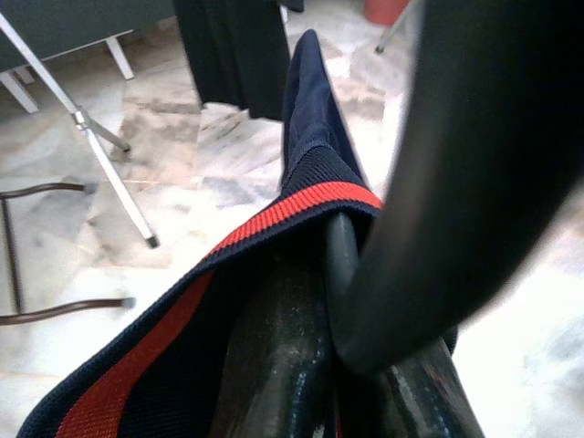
depth at pixel column 241, row 201	1021 mm
camera-to-pixel column 180, row 138 distance	1186 mm
measured distance pixel column 180, row 138 to pixel column 569, row 398	1192 mm
pixel column 288, row 222 distance from pixel column 172, row 219	992 mm
measured distance pixel column 180, row 265 to pixel column 310, row 313	904 mm
pixel column 180, row 265 range from camera	919 mm
pixel column 172, row 219 depth from viewpoint	1004 mm
